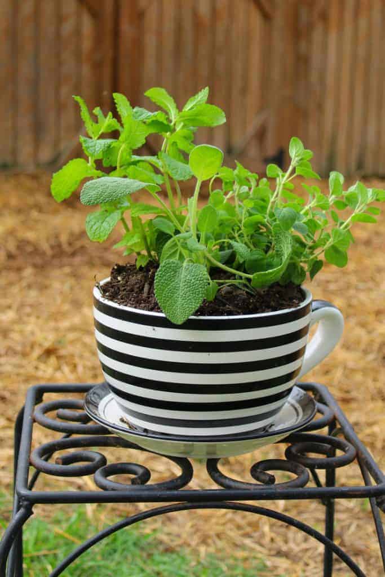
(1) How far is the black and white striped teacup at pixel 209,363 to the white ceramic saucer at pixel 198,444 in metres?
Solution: 0.076
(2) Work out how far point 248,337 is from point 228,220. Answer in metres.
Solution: 0.132
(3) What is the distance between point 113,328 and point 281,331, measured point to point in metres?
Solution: 0.156
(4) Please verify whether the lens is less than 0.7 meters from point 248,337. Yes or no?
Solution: No.
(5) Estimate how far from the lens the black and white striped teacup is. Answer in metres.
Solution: 0.973
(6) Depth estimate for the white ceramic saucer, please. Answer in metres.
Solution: 0.987
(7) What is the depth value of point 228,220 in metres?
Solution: 1.046
